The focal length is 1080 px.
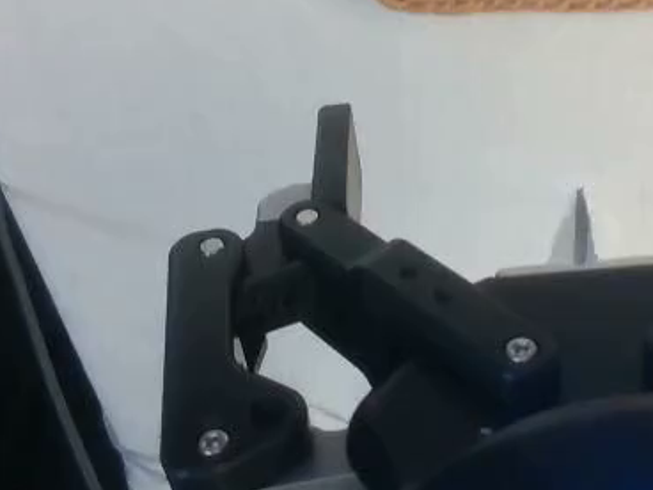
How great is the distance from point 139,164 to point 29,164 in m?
0.071

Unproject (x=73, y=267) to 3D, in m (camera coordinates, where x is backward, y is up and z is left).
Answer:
(-0.785, -0.016, 0.178)

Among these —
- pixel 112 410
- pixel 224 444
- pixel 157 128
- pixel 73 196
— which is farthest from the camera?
pixel 112 410

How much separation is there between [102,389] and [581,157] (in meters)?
0.439

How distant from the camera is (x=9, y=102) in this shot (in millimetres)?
682

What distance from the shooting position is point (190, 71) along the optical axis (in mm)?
654

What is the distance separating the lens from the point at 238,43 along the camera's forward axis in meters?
0.637

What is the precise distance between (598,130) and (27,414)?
0.866 meters

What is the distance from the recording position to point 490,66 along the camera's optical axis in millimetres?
632

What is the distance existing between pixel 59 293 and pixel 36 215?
0.261ft

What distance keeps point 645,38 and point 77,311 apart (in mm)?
455

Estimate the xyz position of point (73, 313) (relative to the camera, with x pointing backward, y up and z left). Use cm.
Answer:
(-82.2, -5.1, 18.7)

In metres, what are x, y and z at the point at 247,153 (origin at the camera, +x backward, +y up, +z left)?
(-0.695, 0.058, 0.050)

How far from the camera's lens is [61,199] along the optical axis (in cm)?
73.7

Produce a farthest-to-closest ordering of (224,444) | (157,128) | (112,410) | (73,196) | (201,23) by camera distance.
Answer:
1. (112,410)
2. (73,196)
3. (157,128)
4. (201,23)
5. (224,444)

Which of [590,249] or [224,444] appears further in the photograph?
[590,249]

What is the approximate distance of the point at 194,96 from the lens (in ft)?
2.187

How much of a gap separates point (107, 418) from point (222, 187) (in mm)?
296

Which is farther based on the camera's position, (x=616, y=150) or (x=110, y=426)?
(x=110, y=426)

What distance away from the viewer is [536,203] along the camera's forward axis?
2.312 feet

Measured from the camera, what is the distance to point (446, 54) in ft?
2.064

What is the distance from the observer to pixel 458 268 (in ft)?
2.473

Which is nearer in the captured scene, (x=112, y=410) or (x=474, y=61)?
(x=474, y=61)
